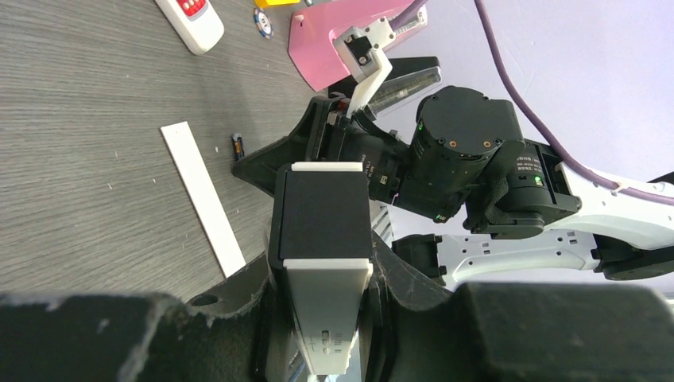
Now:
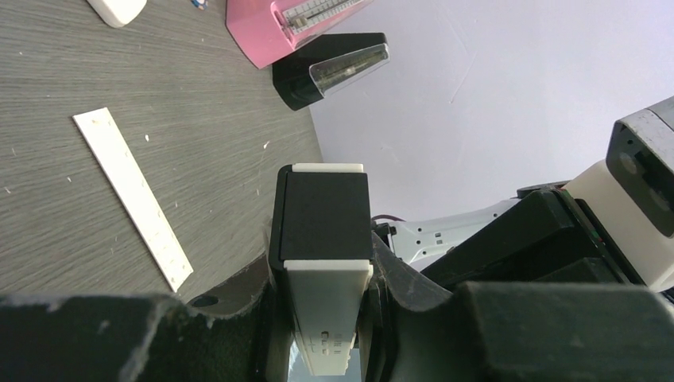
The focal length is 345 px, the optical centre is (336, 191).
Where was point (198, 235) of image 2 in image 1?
[255, 241]
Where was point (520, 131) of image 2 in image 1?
[583, 154]
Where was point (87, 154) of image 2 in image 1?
[169, 160]
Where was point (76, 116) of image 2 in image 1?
[163, 128]
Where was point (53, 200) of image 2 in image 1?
[141, 197]
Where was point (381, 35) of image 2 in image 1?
[434, 58]
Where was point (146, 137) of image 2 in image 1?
[216, 148]
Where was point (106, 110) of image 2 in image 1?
[185, 123]
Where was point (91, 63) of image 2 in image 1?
[176, 84]
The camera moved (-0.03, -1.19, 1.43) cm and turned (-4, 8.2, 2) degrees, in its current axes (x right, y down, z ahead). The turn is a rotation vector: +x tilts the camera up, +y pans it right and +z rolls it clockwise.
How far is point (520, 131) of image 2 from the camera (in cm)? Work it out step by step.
Match in image 1: (583, 154)
Lens distortion: small
Corrected for the turn = (583, 154) rotated by (4, -8.2, -2) degrees = (515, 126)
Disparity in x = 515 - 520 = -5 px, too small to triangulate
Depth by eye ≈ 74.9 cm
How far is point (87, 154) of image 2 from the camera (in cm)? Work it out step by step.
Match in image 1: (169, 160)
Lens distortion: small
Corrected for the turn = (169, 160) rotated by (4, -8.2, -2) degrees = (100, 139)
Disparity in y = 139 - 154 = -15 px
Pixels from centre = 139 - 191 = -52 px
Depth = (focal length × move down - pixels from centre × move ahead) / disparity = (345 × (-1.19) - (-52) × 1.43) / (-15) = (-410.55 - (-74.36)) / (-15) = -336.19 / (-15) = 22.4 cm
